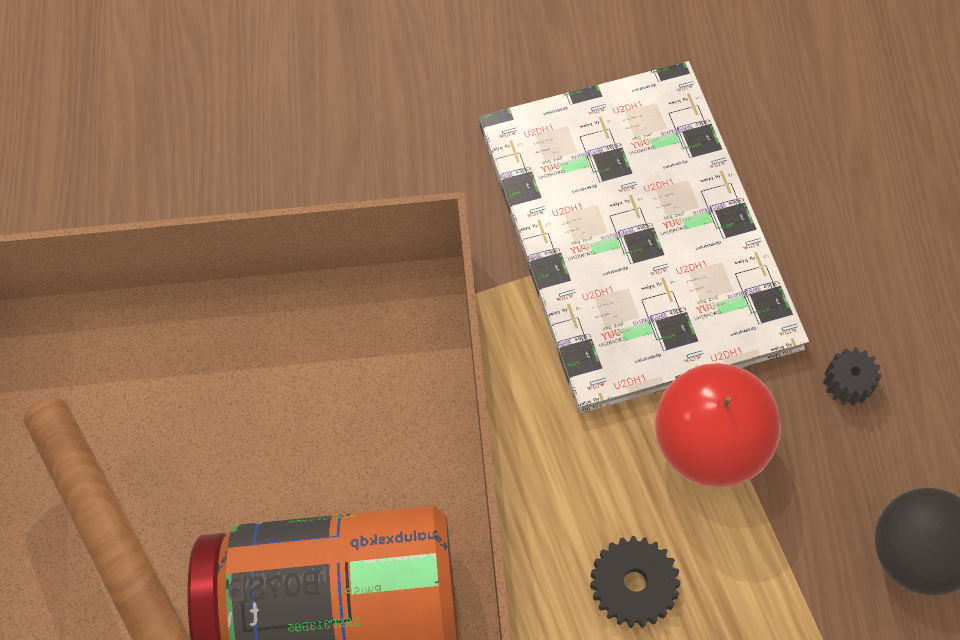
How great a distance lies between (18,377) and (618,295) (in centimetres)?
35.9

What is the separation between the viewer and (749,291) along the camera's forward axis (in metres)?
0.80

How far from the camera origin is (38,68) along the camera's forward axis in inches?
34.90

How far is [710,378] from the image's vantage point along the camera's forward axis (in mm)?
723

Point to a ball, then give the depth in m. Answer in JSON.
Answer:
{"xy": [921, 541], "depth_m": 0.691}

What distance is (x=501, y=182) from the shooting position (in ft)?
2.73

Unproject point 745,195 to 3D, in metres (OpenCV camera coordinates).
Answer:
(0.163, -0.076, 0.821)

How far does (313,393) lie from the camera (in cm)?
78.4

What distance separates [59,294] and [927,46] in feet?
1.89

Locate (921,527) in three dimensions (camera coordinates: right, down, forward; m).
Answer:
(0.228, 0.107, 0.693)

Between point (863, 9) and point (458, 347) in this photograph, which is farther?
point (863, 9)

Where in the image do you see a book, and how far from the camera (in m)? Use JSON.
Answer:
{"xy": [638, 236], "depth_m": 0.811}

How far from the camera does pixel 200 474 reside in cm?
76.6

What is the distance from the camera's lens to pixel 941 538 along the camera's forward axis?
0.69 m

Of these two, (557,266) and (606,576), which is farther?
(557,266)

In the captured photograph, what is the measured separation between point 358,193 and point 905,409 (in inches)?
13.97

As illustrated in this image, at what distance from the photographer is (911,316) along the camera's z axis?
800mm

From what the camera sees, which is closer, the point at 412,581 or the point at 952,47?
the point at 412,581

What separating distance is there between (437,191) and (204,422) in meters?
0.20
